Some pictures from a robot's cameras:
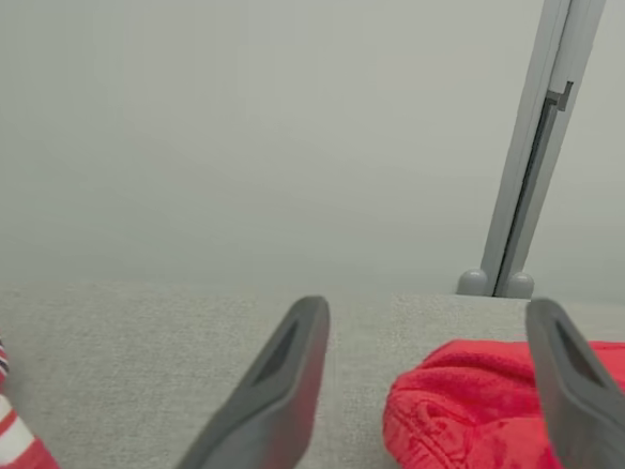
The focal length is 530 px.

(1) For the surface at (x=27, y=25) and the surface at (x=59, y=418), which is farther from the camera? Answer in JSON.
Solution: {"answer": "surface at (x=27, y=25)"}
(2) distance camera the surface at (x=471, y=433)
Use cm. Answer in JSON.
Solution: {"answer_cm": 20.5}
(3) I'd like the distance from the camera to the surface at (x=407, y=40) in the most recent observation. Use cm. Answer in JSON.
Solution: {"answer_cm": 58.5}
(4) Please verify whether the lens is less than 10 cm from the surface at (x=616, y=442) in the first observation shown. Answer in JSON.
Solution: {"answer": true}
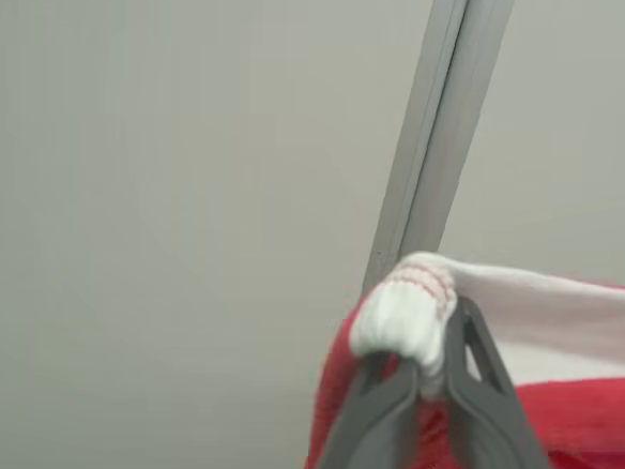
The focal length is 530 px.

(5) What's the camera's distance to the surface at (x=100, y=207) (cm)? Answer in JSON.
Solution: {"answer_cm": 38.7}
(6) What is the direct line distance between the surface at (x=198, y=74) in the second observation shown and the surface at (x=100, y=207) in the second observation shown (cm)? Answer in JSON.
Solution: {"answer_cm": 10.9}
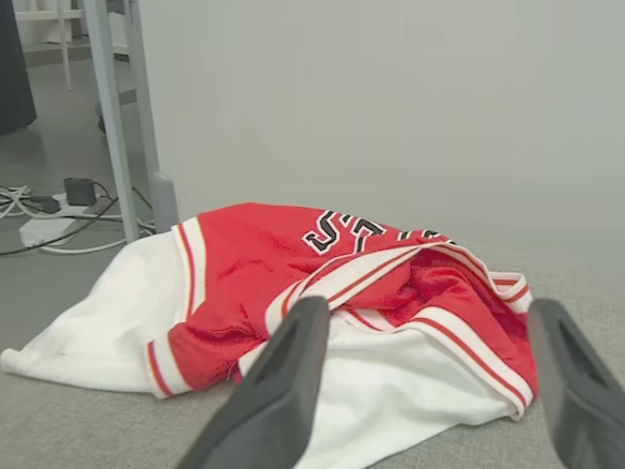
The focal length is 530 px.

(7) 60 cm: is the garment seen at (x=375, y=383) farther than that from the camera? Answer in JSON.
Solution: {"answer": false}
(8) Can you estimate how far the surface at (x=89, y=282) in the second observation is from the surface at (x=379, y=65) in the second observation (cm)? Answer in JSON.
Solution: {"answer_cm": 25.0}
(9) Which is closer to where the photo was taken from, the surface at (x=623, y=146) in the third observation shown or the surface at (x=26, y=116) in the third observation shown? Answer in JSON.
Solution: {"answer": "surface at (x=623, y=146) in the third observation shown"}
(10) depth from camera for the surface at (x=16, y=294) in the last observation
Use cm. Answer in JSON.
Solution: {"answer_cm": 118.7}
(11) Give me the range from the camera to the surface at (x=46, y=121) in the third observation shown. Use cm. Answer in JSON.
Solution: {"answer_cm": 233.7}
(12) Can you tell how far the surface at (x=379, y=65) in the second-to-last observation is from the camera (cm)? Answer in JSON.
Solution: {"answer_cm": 37.8}
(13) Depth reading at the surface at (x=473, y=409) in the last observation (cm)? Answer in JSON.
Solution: {"answer_cm": 24.3}
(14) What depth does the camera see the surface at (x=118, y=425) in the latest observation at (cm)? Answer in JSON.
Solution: {"answer_cm": 28.3}
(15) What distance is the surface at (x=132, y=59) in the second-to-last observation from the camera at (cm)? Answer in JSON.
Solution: {"answer_cm": 35.7}
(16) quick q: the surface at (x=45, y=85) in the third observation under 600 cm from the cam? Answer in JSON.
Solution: {"answer": true}
